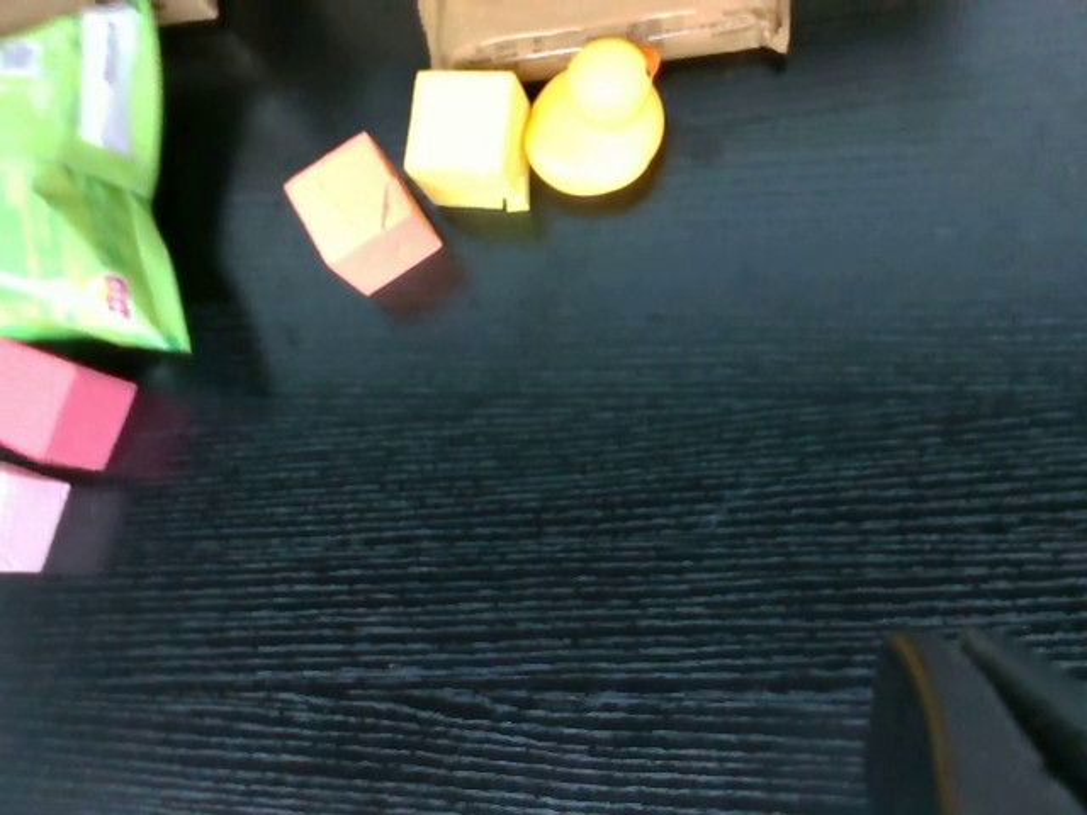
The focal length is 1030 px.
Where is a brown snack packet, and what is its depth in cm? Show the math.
Position in the image: (530, 38)
Endpoints: (427, 39), (788, 39)
Size in pixels = 788 - 427 = 361 px
Real size: about 13.2 cm
Distance = focal length * real size / size in pixels = 1030 * 13.2 / 361 = 37.7 cm
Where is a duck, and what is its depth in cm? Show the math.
Position in the image: (595, 131)
Endpoints: (595, 41), (595, 196)
Size in pixels = 196 - 41 = 155 px
Real size: about 5.2 cm
Distance = focal length * real size / size in pixels = 1030 * 5.2 / 155 = 34.6 cm
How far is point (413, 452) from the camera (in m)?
0.377
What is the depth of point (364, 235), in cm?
36.2
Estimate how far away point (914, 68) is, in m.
0.369
